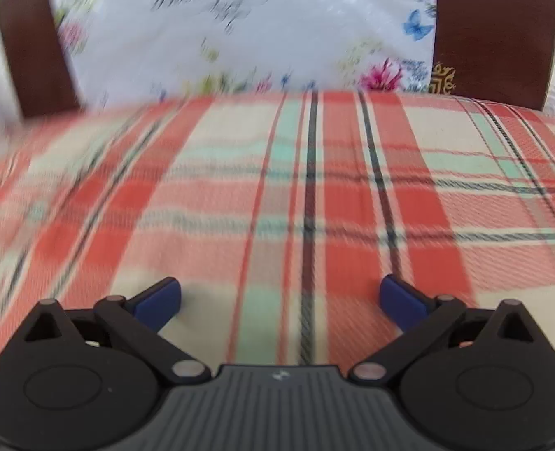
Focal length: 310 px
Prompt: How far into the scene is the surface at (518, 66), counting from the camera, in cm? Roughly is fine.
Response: roughly 26 cm

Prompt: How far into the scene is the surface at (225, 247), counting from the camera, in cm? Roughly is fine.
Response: roughly 16 cm

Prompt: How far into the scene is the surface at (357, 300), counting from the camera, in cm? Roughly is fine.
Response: roughly 14 cm

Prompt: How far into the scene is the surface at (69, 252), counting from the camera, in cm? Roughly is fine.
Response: roughly 17 cm

